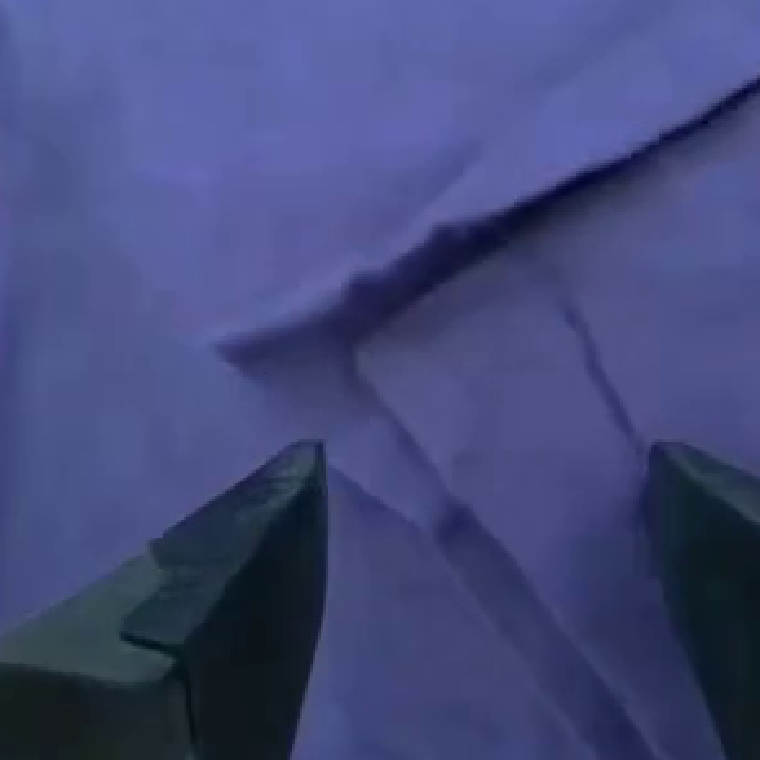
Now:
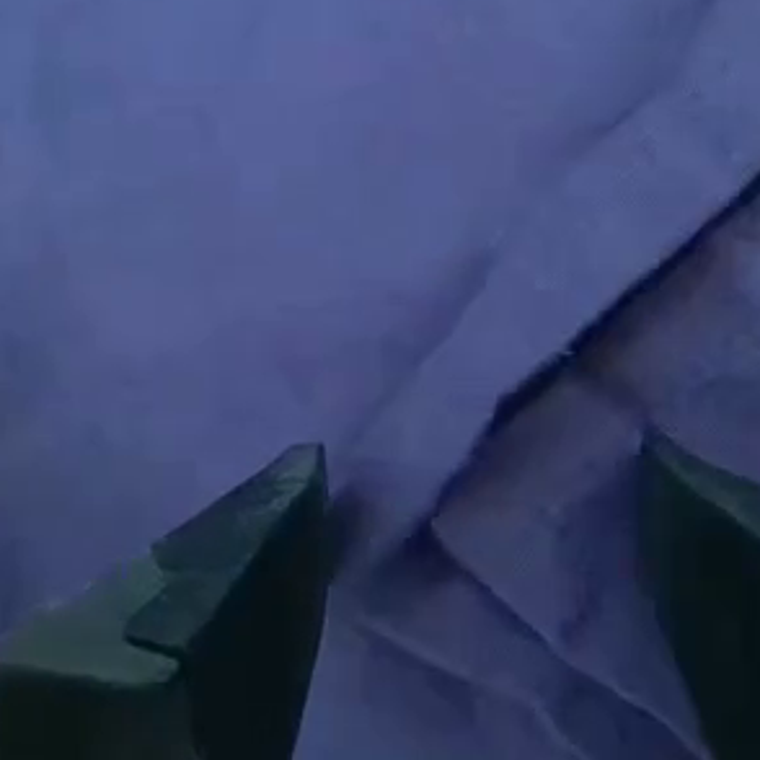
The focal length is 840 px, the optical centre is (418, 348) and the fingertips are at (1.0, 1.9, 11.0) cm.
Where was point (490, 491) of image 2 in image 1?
[416, 335]
